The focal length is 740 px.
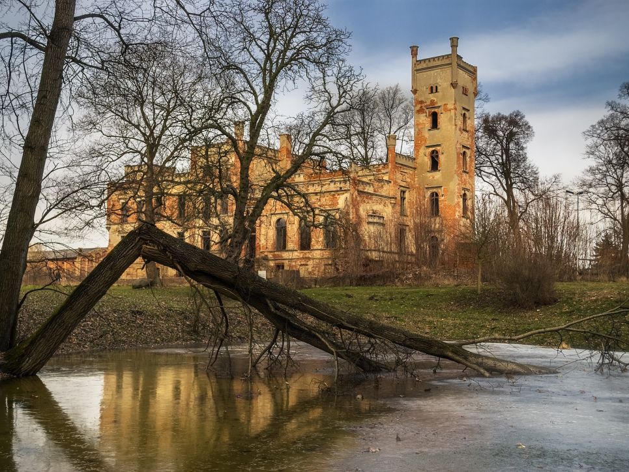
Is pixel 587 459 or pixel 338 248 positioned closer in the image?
pixel 587 459

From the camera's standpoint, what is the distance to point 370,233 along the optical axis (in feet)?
165

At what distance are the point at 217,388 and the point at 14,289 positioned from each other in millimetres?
3793

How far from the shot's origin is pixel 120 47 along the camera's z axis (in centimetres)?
1344

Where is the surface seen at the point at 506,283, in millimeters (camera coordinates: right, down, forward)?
(7532, 1883, 29113)

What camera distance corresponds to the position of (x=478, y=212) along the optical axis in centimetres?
3596

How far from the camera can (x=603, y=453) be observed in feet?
22.8

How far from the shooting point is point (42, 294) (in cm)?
2506

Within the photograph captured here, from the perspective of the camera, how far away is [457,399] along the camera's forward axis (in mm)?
10185

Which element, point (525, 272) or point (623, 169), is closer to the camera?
point (525, 272)

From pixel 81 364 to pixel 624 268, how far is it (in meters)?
31.4

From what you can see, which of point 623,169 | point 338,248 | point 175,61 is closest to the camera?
point 175,61

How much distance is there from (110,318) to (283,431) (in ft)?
42.4

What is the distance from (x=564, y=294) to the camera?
29222 millimetres

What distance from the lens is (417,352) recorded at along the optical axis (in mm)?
17470

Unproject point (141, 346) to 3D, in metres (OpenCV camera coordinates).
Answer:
(-4.21, 2.69, 17.97)

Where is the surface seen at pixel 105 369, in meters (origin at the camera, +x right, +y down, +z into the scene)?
(-3.75, 2.39, 13.21)

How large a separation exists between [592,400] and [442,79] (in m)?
54.5

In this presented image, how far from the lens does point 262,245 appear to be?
57.1m

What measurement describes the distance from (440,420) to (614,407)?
8.71 feet

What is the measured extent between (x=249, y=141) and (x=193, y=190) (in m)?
2.91

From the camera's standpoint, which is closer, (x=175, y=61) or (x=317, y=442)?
(x=317, y=442)

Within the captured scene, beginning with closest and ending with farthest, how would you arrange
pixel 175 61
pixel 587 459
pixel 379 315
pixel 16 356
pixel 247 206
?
pixel 587 459 < pixel 16 356 < pixel 175 61 < pixel 379 315 < pixel 247 206
